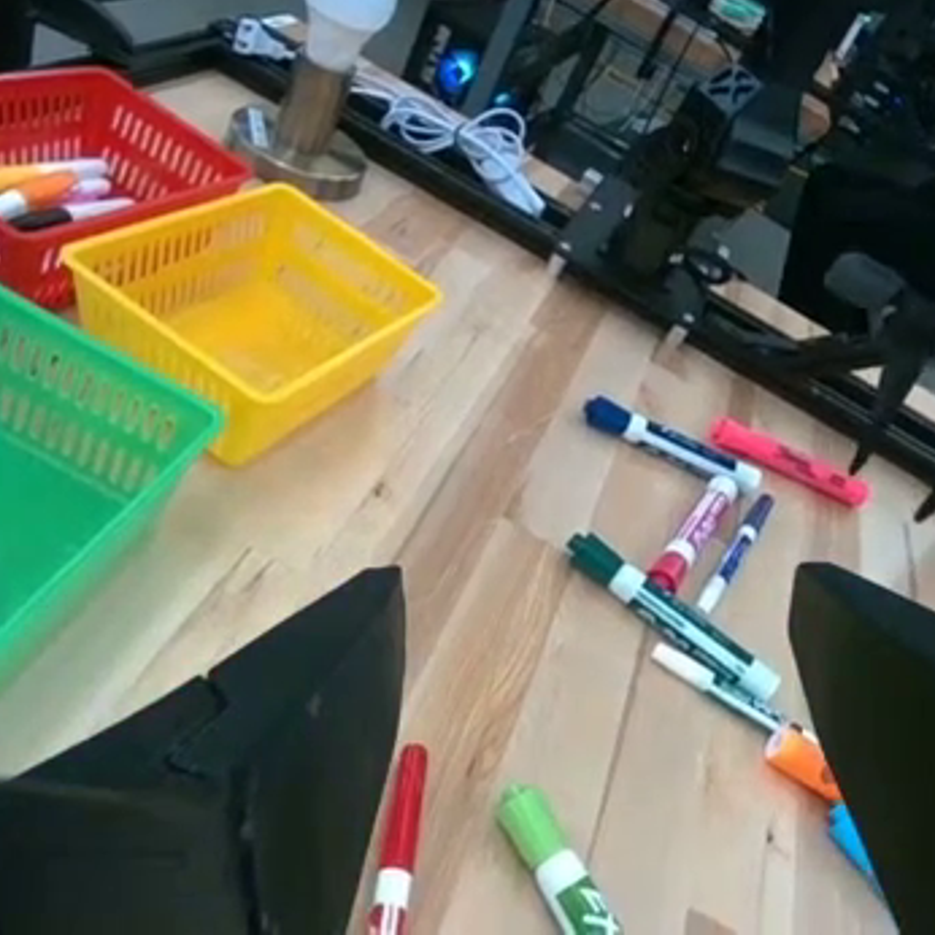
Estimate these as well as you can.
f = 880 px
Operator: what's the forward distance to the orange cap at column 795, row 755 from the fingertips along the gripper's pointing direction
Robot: Approximately 23.1 centimeters.
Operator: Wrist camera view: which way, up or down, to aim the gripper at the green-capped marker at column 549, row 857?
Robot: Down.
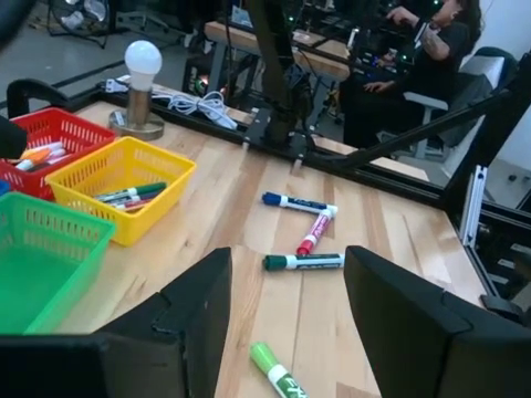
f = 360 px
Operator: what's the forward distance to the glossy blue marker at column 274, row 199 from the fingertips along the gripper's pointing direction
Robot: Approximately 42.4 centimeters.
